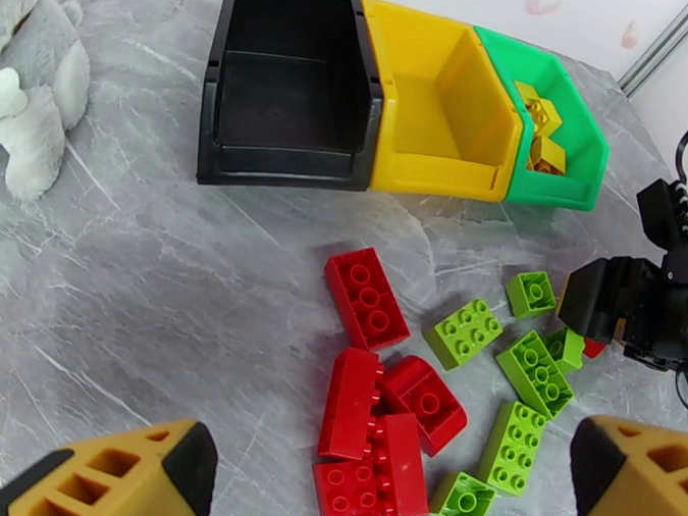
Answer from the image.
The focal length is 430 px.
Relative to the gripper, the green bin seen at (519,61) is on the right.
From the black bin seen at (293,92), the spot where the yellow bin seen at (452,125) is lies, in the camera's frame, 145mm to the right, 19mm down and 54mm forward.
